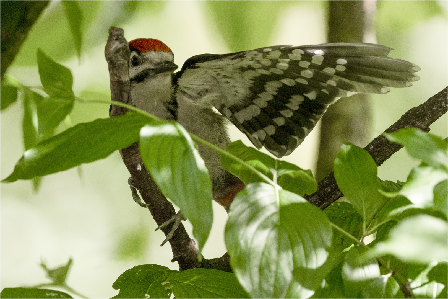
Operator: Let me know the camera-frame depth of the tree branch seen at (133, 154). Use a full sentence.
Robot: From where the picture was taken, the tree branch seen at (133, 154) is about 34.2 centimetres away.
